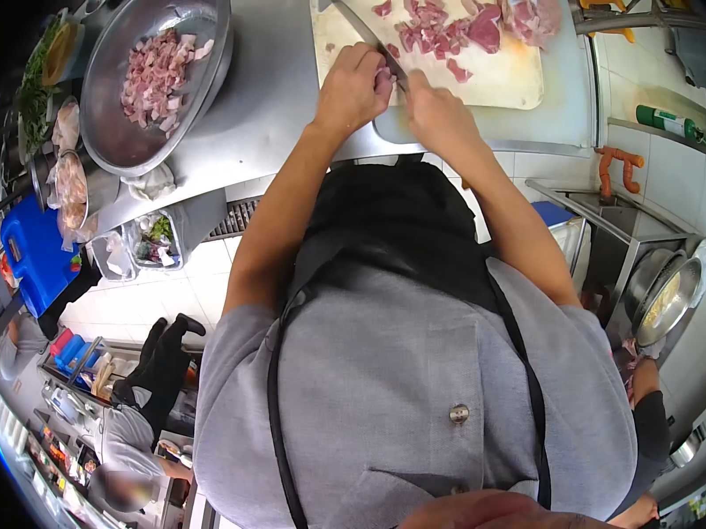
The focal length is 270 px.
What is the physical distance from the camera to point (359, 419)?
148mm

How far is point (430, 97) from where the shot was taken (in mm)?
258

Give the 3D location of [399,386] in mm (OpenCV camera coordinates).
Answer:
(28, 76, 156)

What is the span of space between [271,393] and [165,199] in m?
0.484

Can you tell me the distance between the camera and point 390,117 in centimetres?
34.9

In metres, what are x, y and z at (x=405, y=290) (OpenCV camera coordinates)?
(0.041, 0.020, 0.208)

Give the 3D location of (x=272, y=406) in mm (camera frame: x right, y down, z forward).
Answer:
(-57, 97, 163)

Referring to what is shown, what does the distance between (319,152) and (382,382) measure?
26.5 centimetres

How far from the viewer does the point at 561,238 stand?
94.7 cm

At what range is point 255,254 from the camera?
0.293m

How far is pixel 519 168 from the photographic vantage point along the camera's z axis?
1.174 metres

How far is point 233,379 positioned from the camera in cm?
19.3

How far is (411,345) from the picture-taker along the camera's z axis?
0.563ft

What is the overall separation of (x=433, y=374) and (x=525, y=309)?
0.112m

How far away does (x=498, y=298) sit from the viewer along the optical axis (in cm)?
19.9

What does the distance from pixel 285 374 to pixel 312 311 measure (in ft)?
0.193
